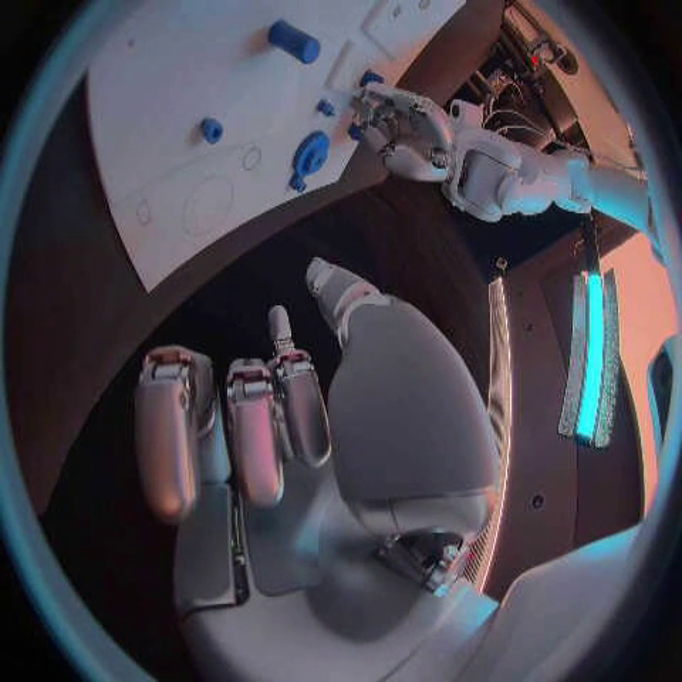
Q: Along the viewing direction, how far away is the point at x=276, y=223? [inches]
A: 13.3
Q: Along the viewing direction, how far away is the point at x=505, y=310? [inches]
A: 65.4
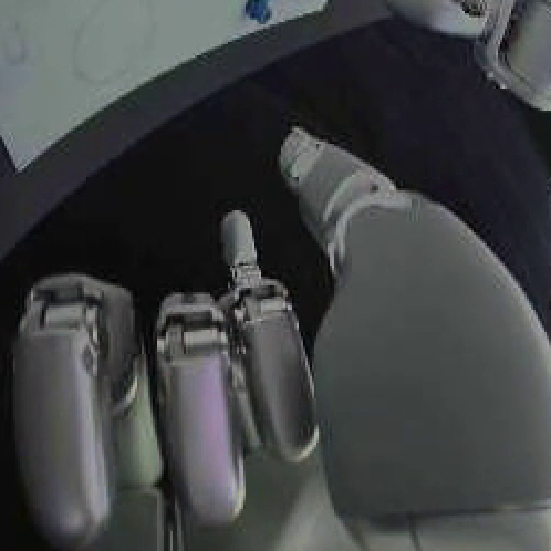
Q: Along the viewing direction, how far away is the point at x=87, y=74? [inches]
A: 6.8
Q: Along the viewing direction, how far away is the point at x=171, y=85? [inches]
A: 11.3
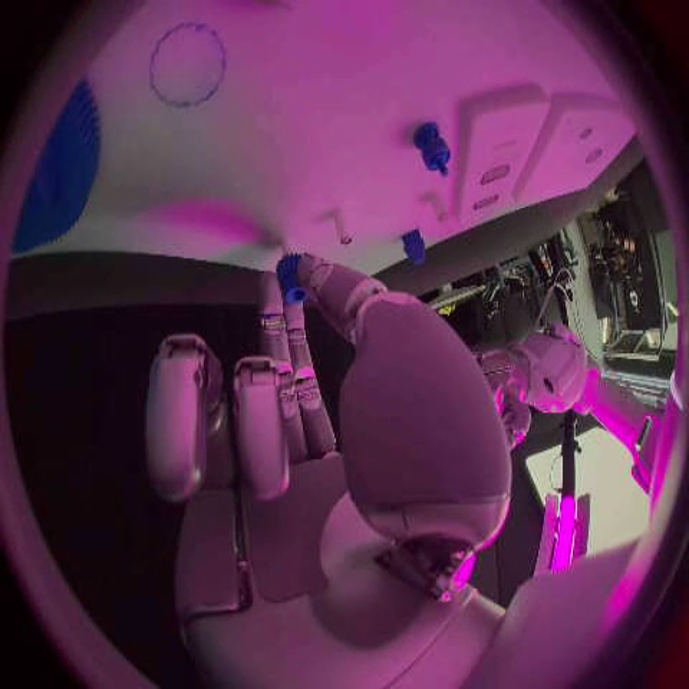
Q: Along the viewing direction, how far away is the point at x=287, y=223? [inches]
A: 4.4
Q: Along the viewing direction, how far away is the point at x=246, y=161? [inches]
A: 2.5
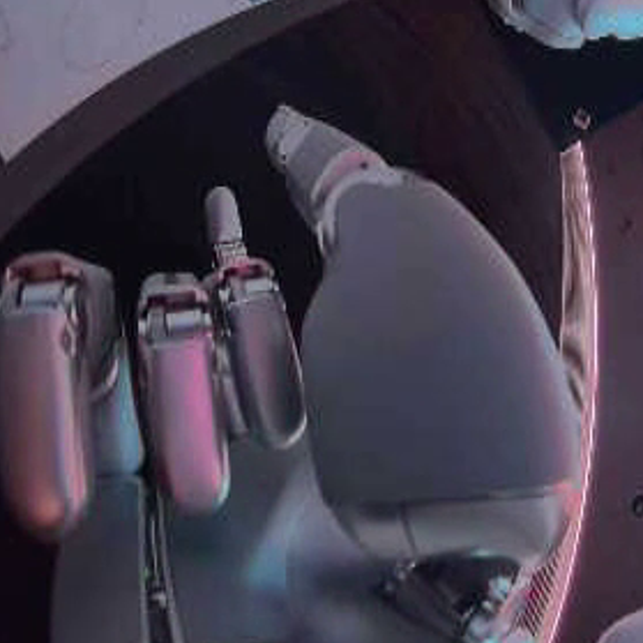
Q: Along the viewing direction, how far away is the point at x=127, y=120? [inches]
A: 9.9
Q: Along the viewing direction, how far away is the point at x=56, y=125? [inches]
A: 6.6
